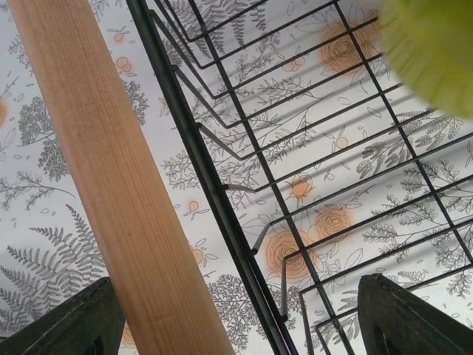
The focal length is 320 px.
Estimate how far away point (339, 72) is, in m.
0.258
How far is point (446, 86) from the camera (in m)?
0.124
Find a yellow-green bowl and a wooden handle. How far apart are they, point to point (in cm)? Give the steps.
Yellow-green bowl: pixel (464, 46), depth ≈ 15.4 cm
Wooden handle: pixel (174, 323), depth ≈ 7.6 cm
Difference across the image ≈ 16.0 cm
Depth difference = 15.4 - 7.6 = 7.8 cm
Total distance = √(difference across the image² + depth difference²) = √(16.0² + 7.8²) = 17.8 cm
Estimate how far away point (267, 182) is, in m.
0.262
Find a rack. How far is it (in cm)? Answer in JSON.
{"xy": [218, 59], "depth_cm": 27.5}
